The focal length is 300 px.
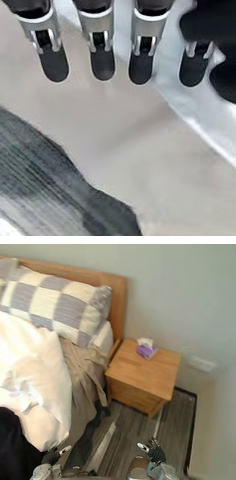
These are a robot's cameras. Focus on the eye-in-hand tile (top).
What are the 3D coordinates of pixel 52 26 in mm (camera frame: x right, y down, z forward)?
(-29, -40, 130)

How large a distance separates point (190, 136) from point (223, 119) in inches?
2.23

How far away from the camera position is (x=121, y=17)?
0.180m

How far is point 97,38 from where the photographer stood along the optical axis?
0.153 metres

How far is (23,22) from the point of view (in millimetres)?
122

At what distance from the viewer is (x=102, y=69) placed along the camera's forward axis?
0.174 m

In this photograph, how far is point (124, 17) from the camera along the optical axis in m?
0.180

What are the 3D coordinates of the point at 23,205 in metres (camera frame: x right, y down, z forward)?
(-0.198, 0.182, 0.642)

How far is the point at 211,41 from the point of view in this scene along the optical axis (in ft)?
0.229

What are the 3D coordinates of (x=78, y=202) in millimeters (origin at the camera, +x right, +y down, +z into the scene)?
(-86, 179, 657)

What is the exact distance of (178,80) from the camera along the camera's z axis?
20.0cm

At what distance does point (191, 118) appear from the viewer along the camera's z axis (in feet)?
0.691

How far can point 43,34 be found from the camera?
0.432 ft
